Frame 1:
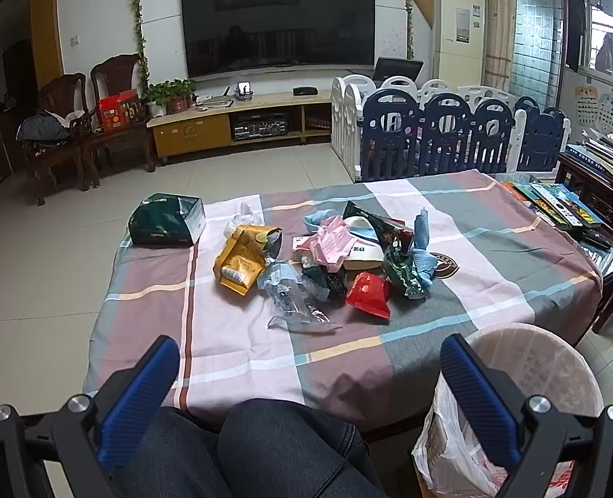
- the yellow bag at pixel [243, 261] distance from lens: 0.50 metres
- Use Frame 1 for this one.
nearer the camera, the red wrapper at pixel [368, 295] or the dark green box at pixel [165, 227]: the red wrapper
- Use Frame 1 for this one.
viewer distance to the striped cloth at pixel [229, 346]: 0.42 metres
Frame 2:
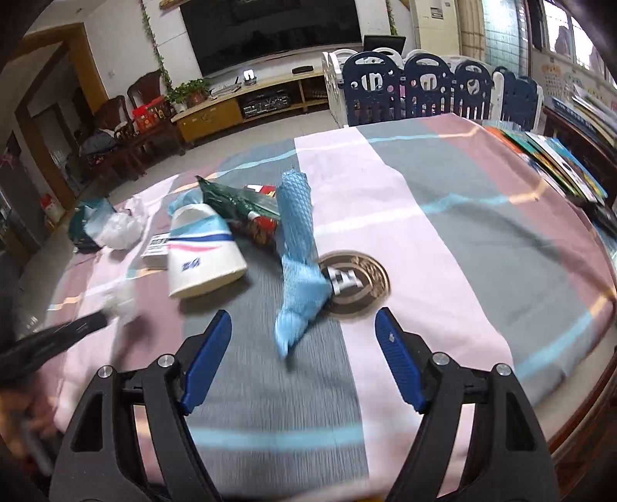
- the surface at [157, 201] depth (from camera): 0.40 metres
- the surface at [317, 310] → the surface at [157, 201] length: 0.40 metres
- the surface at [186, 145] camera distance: 2.00 metres
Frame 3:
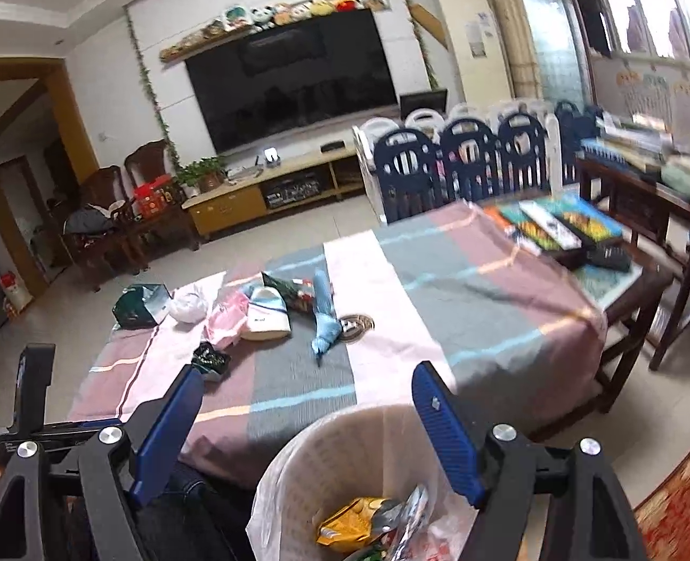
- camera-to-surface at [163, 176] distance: 2.53 metres
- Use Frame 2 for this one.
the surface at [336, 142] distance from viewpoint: 0.40 metres
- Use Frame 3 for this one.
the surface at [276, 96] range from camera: 2.42 metres
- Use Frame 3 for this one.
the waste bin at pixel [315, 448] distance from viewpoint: 0.37 metres
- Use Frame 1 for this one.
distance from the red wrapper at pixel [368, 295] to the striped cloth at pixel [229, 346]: 0.21 metres
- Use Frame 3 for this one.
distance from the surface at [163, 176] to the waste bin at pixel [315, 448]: 2.93 metres
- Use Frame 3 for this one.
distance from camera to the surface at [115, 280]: 2.56 metres
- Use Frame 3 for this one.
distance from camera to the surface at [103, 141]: 2.37 metres
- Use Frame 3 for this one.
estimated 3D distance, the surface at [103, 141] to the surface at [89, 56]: 0.96 metres
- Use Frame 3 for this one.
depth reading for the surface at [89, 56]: 1.88 metres
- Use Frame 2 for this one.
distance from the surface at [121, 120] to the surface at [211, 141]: 1.35 metres
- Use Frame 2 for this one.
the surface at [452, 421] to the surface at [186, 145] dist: 2.57 metres
